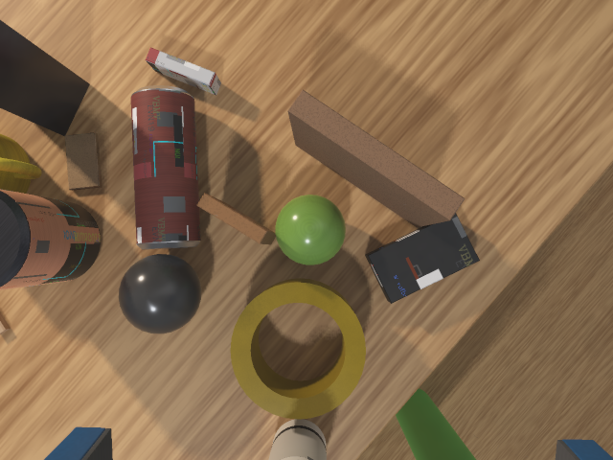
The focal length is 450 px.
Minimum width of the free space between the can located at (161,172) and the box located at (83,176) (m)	0.046
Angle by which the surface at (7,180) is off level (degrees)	89
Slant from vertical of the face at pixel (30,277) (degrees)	0
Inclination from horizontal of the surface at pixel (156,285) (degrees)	21
